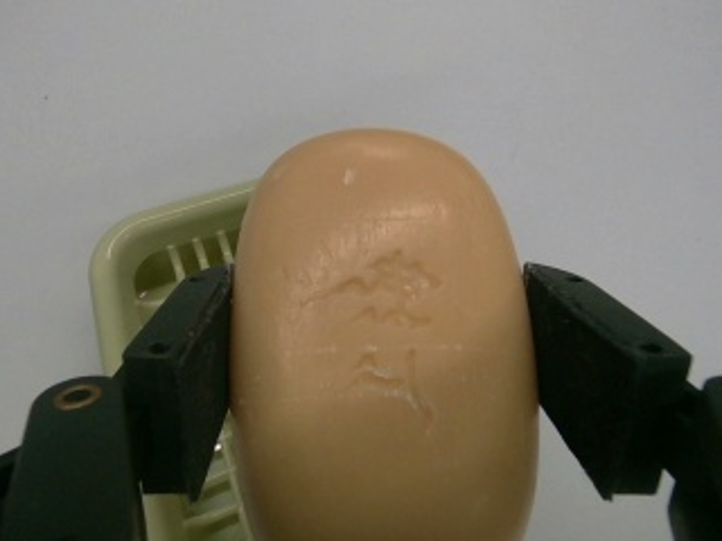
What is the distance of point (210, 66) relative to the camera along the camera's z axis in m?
0.229

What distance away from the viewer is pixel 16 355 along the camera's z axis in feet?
0.532

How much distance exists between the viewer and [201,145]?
0.209 metres

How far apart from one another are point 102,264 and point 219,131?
9.1 cm

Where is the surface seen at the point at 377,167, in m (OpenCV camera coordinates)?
(0.003, -0.019, 0.089)

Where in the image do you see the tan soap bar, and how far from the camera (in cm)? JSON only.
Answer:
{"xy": [386, 339], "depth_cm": 7.8}

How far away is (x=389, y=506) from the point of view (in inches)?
2.87

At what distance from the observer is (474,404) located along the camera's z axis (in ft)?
0.257

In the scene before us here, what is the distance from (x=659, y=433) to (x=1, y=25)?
311 millimetres

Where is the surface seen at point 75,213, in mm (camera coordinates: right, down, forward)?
(-115, -23, 189)

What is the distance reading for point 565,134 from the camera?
8.94 inches

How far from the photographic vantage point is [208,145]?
0.209 metres

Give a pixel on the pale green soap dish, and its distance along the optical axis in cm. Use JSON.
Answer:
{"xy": [145, 255], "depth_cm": 16.0}

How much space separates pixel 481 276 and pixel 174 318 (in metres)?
0.051

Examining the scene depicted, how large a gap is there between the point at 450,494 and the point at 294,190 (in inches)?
2.21

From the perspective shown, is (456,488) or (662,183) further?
(662,183)

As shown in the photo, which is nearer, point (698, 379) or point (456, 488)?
point (456, 488)

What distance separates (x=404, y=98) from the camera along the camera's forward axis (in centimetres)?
23.0

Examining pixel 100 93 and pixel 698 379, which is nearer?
pixel 698 379
